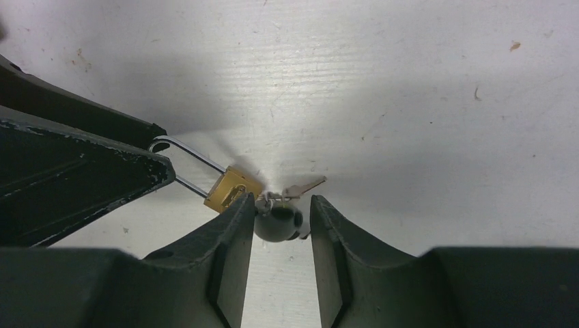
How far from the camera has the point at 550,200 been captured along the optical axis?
0.17 metres

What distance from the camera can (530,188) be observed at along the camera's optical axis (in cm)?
16.8

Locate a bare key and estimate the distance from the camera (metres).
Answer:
[304,186], 0.194 metres

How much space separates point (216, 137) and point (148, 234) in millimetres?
97

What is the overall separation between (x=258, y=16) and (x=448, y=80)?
0.12 m

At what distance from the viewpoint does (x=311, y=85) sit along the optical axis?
180 millimetres

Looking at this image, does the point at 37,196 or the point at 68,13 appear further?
the point at 68,13

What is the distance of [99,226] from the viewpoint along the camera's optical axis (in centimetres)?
23.5

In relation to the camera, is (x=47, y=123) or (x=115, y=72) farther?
(x=115, y=72)

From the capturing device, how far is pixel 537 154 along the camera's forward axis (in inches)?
6.44

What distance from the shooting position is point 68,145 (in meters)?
0.12

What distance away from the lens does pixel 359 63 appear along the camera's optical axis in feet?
0.56

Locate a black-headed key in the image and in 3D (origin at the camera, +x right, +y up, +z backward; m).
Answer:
[276,221], at (-0.006, -0.032, -0.163)

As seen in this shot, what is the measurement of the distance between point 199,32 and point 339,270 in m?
0.17

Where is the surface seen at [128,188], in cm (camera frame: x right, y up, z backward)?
(-7.2, -1.1, -13.4)

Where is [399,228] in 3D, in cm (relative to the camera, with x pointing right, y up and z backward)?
(7.1, -4.1, -18.8)

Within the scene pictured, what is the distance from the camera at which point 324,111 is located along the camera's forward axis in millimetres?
182

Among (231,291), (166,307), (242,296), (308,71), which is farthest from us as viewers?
(308,71)

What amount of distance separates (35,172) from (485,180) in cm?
22.3
